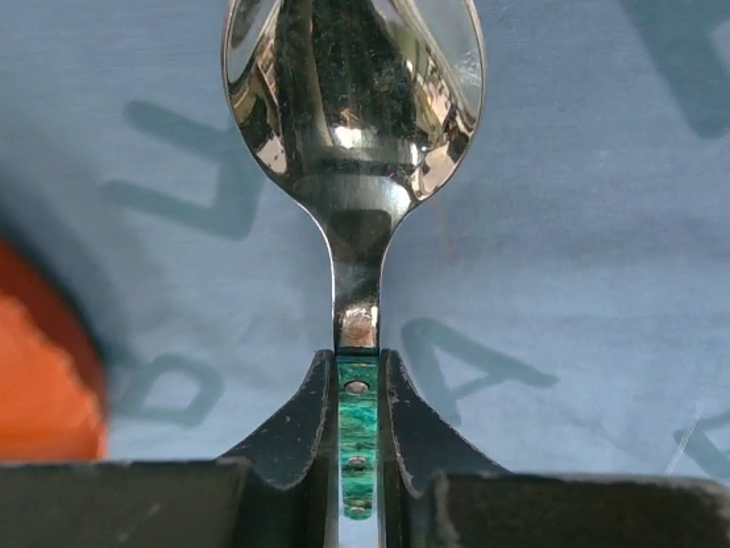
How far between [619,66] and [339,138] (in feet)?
0.209

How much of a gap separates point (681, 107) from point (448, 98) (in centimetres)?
5.8

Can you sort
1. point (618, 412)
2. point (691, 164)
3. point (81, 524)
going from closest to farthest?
point (81, 524) < point (691, 164) < point (618, 412)

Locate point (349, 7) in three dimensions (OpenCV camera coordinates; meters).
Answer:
(-0.003, -0.048, 0.093)

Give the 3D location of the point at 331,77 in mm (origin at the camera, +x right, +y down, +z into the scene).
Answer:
(-6, -38, 100)

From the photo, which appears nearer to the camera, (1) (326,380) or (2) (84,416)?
(1) (326,380)

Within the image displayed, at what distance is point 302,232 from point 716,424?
0.173 metres

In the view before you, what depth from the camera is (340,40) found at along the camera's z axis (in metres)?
0.096

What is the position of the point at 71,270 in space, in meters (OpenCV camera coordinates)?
(-0.086, -0.001, 0.152)

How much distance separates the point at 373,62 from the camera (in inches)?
3.86

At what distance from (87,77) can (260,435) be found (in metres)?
0.091

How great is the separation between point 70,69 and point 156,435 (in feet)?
0.472

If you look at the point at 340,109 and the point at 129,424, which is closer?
the point at 340,109

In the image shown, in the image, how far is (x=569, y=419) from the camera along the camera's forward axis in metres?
0.193

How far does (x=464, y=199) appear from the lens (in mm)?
135

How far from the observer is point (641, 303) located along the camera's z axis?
154 millimetres

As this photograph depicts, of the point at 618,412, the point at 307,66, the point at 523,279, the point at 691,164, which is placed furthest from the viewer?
the point at 618,412

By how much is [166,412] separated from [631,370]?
17.0 centimetres

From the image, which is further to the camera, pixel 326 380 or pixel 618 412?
pixel 618 412

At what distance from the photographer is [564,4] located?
4.14 inches

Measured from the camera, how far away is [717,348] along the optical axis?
0.540 ft

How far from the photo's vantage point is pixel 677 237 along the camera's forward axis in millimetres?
139

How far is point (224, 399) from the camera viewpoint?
19.1 cm
